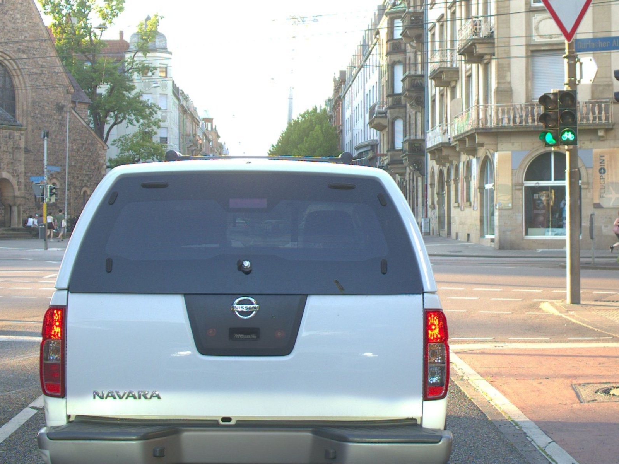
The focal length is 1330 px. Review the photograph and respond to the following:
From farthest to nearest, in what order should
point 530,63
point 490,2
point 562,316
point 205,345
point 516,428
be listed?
point 490,2 → point 530,63 → point 562,316 → point 516,428 → point 205,345

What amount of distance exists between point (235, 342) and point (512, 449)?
3.70 meters

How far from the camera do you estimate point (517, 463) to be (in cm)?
814

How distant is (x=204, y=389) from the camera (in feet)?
18.0

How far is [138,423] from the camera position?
5.51 m

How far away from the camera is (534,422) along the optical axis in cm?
963

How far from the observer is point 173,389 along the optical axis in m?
5.51

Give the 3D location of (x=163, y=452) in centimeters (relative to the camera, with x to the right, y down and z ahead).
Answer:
(-60, 89, 541)

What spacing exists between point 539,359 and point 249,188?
8.02 meters

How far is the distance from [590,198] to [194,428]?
46318mm

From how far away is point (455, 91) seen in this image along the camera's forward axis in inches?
2704

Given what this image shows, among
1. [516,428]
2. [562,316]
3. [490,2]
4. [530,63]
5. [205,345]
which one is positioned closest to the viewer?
[205,345]

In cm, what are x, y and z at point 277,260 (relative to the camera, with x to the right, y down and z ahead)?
(-14, 12, 571)

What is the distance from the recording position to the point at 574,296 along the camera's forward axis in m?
21.9

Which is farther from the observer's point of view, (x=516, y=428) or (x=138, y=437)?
(x=516, y=428)

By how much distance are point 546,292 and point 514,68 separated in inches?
1164

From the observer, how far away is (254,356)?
18.2ft

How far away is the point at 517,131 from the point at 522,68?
244cm

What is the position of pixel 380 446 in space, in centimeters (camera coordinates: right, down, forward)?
(29, 87, 543)

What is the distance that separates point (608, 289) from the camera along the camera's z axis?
2350cm

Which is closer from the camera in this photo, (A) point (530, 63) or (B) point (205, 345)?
(B) point (205, 345)

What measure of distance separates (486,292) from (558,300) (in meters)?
1.99
